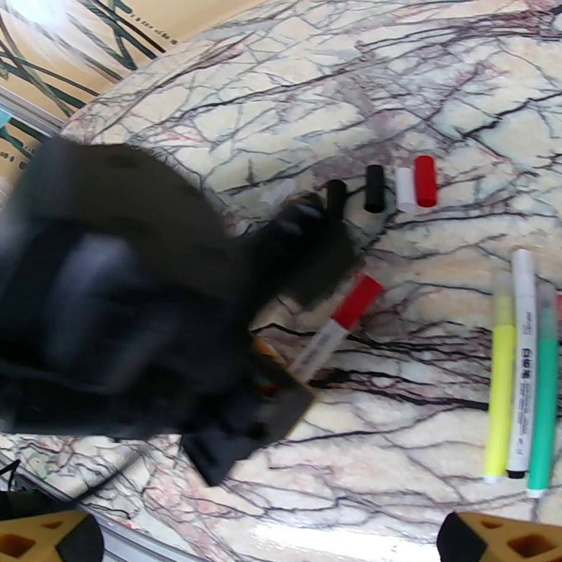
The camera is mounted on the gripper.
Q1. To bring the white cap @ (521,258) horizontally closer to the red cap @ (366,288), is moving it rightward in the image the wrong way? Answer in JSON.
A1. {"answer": "yes"}

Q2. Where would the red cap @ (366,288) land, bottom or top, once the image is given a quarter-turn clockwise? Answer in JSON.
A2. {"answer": "bottom"}

